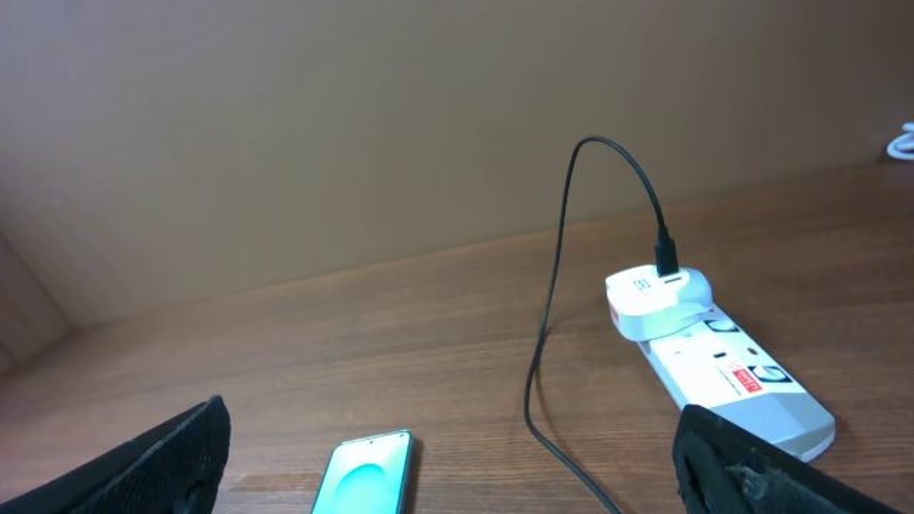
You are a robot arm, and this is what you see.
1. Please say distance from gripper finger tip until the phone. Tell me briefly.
Looks like 10.7 inches.
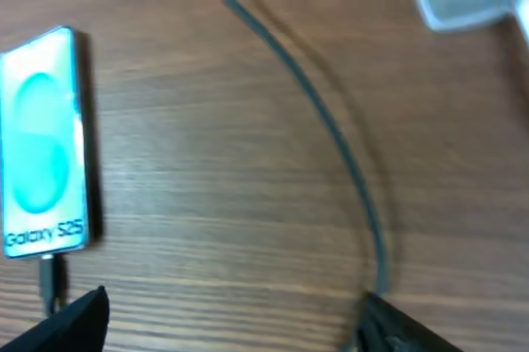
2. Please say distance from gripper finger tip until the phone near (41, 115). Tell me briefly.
Looks like 7.6 inches.
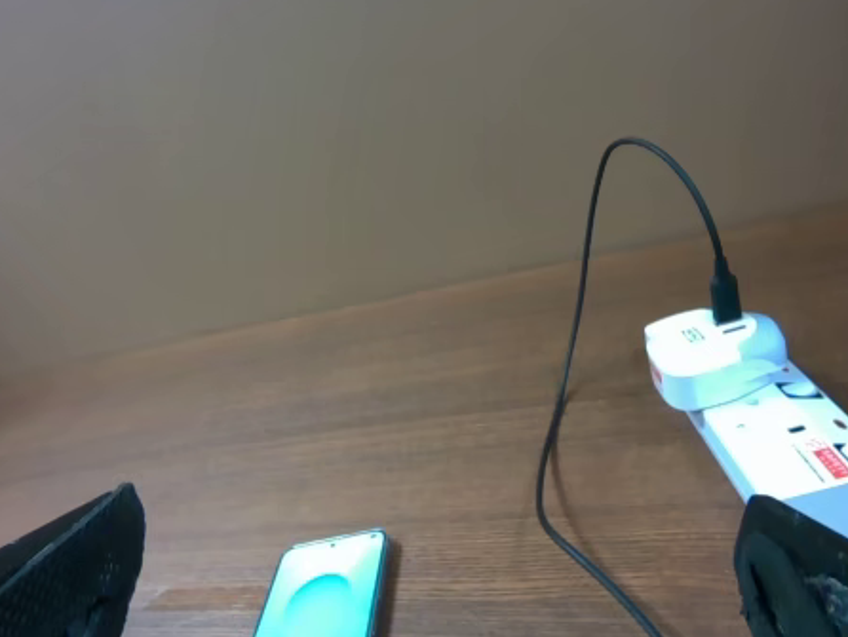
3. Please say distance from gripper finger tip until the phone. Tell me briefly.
Looks like 10.7 inches.
